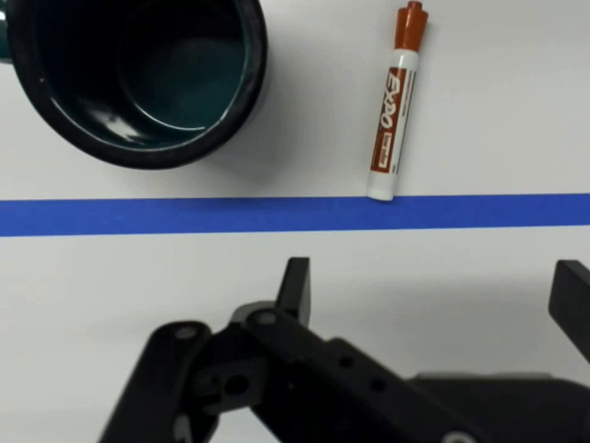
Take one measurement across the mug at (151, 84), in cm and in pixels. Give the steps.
Actual size ≈ 9.6 cm
Opposite edges: (21, 84), (261, 84)
Size in pixels = 261 - 21 = 240 px
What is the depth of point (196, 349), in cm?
10.1
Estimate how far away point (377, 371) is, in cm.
8.8
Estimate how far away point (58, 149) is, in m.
0.280
